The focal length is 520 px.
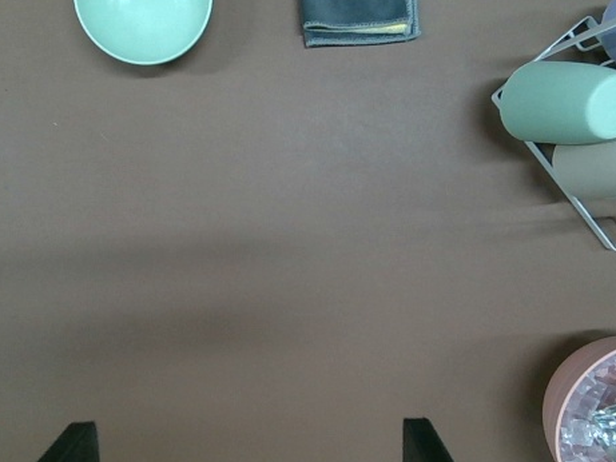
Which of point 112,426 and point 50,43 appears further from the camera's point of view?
point 112,426

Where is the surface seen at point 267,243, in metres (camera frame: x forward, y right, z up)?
(0.581, -0.046, -0.014)

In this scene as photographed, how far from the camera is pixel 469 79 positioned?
573 millimetres

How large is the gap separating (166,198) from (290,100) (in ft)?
0.572

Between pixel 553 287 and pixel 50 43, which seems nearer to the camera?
pixel 50 43

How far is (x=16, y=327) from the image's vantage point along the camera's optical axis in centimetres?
57.7

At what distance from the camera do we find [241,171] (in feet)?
1.876

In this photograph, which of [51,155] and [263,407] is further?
[263,407]

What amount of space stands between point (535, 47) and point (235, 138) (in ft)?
1.118

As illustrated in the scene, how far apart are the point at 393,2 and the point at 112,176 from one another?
35.6 centimetres

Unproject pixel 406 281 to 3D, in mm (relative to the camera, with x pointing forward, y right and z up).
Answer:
(592, 112, -57)

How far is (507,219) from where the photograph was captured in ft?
1.938

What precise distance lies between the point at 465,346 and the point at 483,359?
0.026 metres

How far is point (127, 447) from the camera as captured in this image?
0.596 metres

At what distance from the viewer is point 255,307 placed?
58.7 centimetres

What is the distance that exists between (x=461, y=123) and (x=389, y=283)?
19.5 centimetres

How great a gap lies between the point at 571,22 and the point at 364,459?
0.546 m

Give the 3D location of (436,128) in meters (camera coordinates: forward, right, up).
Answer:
(0.577, 0.141, 0.112)

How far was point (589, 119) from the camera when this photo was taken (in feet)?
1.406

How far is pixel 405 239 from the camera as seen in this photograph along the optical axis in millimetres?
587

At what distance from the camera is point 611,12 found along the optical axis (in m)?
0.502
